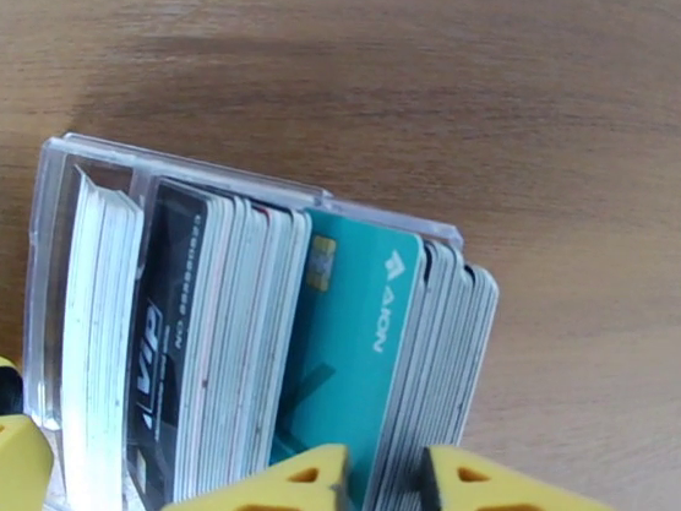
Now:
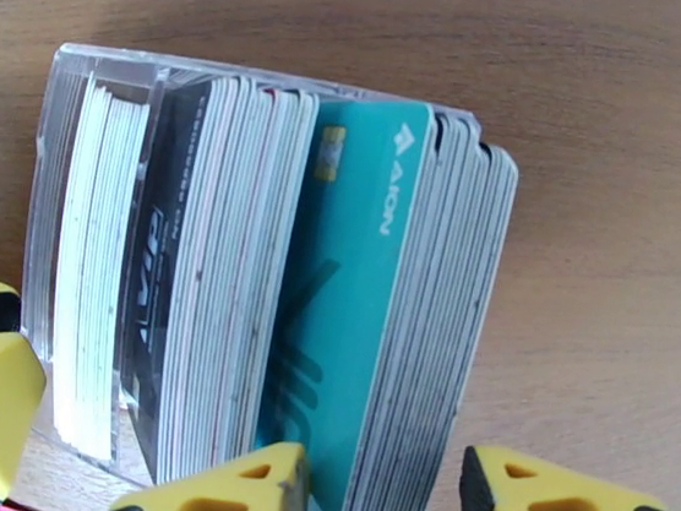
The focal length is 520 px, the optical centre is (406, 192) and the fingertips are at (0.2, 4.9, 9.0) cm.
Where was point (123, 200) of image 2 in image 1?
[123, 303]
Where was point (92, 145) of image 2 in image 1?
[90, 249]
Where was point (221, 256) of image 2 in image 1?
[224, 366]
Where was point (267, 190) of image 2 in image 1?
[265, 307]
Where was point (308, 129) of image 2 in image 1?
[301, 250]
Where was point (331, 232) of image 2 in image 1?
[325, 339]
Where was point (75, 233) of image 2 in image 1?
[78, 333]
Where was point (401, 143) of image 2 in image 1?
[392, 270]
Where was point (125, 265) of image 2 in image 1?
[127, 360]
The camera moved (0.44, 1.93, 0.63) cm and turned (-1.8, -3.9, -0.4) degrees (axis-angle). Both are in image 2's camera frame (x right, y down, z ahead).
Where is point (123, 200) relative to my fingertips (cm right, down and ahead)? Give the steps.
In image 1: (123, 303)
Lens distortion: too large to triangulate
Estimated depth ≈ 9.7 cm
Right of the camera ≈ -6.0 cm
Down from the camera ≈ 0.2 cm
Offset = (right, down, depth) - fingertips = (-6.0, 0.2, 9.7) - (0.2, 4.9, 9.0) = (-6.2, -4.7, 0.7) cm
Between the fingers? no
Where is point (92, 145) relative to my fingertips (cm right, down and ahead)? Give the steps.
In image 1: (90, 249)
Lens distortion: too large to triangulate
Estimated depth ≈ 9.5 cm
Right of the camera ≈ -6.7 cm
Down from the camera ≈ -1.0 cm
Offset = (right, down, depth) - fingertips = (-6.7, -1.0, 9.5) - (0.2, 4.9, 9.0) = (-6.9, -5.9, 0.5) cm
Between the fingers? no
